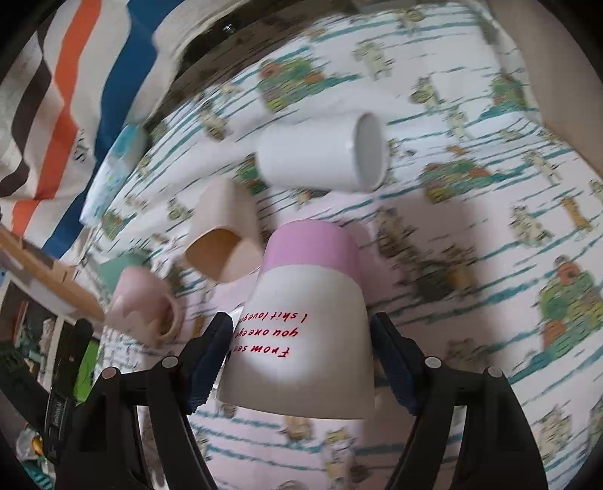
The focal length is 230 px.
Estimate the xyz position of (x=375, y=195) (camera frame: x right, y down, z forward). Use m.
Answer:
(0.069, -0.055, 0.204)

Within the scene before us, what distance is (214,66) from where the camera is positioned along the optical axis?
0.278 meters

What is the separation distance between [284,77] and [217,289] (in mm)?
248

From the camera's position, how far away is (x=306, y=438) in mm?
118

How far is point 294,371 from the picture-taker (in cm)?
7.7

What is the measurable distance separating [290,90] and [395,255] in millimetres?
202

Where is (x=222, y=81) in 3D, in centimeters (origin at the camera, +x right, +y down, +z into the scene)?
(-11.2, -24.3, 24.6)

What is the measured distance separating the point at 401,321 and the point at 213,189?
231mm

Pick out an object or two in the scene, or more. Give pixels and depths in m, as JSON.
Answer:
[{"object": "cartoon-cat printed cloth", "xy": [490, 339], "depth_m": 0.098}]

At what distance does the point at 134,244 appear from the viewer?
37.0cm

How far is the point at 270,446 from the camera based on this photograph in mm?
124

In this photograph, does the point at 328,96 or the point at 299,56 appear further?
the point at 328,96

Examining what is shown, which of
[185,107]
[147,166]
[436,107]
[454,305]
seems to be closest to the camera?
[454,305]

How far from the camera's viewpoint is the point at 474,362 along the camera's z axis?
0.317 feet

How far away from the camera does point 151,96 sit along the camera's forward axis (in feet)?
0.755

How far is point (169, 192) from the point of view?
30.1cm

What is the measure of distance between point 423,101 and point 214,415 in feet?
1.318

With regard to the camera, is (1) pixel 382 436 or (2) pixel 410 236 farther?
(2) pixel 410 236
